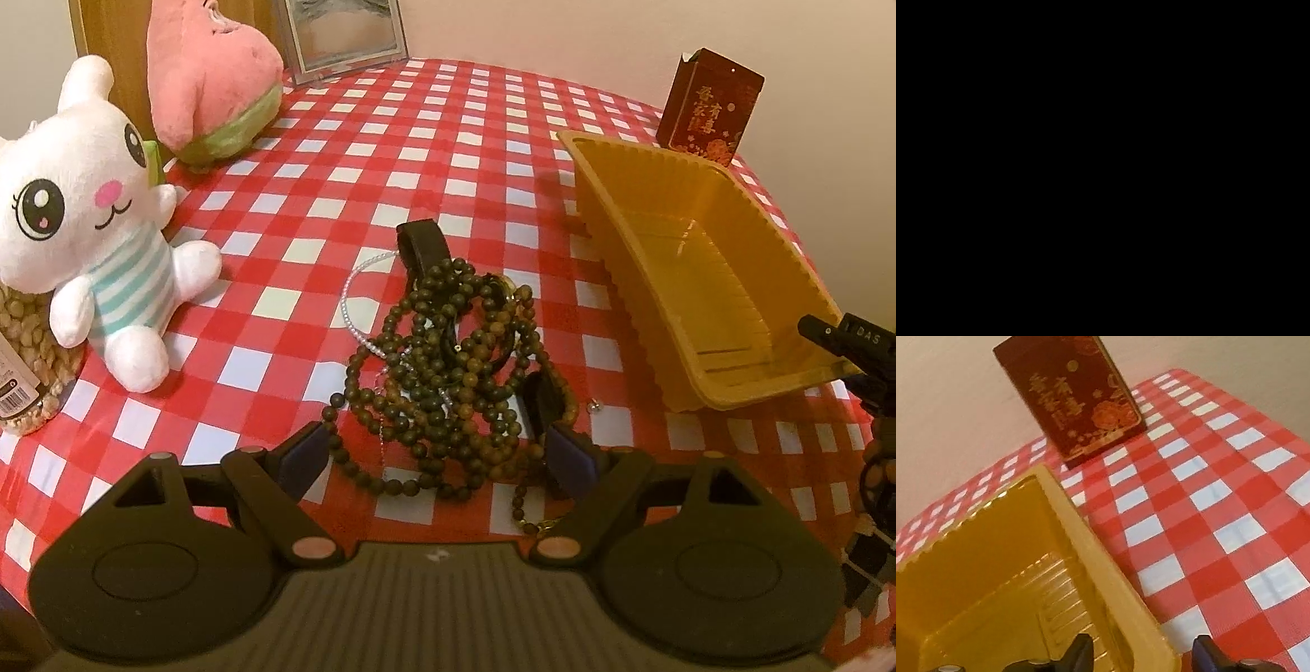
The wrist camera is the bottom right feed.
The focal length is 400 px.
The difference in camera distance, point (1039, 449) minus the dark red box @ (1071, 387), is 19.8 centimetres.
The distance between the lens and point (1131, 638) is 11.2 centimetres.
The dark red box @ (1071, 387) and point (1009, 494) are 16.2 centimetres apart.
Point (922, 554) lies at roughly 31.6 centimetres from the camera.
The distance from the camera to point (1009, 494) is 32.7 centimetres.
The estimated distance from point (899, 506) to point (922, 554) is 48.1 centimetres.
